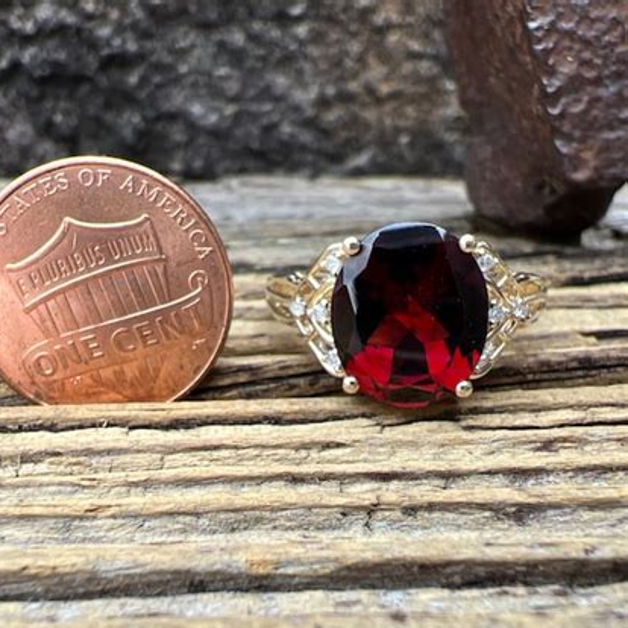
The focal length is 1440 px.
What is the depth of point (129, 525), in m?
0.087
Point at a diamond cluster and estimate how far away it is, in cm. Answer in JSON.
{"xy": [505, 304], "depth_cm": 10.3}
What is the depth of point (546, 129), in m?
0.115
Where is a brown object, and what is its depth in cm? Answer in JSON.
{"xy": [97, 285], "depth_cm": 10.2}
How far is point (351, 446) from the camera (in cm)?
9.5
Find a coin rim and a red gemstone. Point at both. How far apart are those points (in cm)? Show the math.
Coin rim: at (69, 164), depth ≈ 10.1 cm
Red gemstone: at (410, 314), depth ≈ 10.0 cm
Difference across the image ≈ 2.6 cm
Depth difference = 10.1 - 10.0 = 0.1 cm
Distance = √(difference across the image² + depth difference²) = √(2.6² + 0.1²) = 2.6 cm
